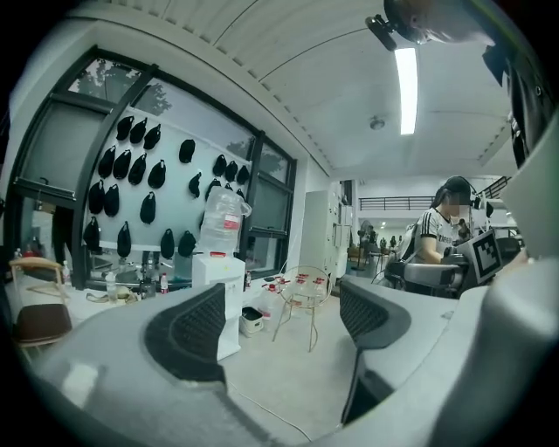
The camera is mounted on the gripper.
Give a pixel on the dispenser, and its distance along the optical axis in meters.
<231, 304>, 0.86 m
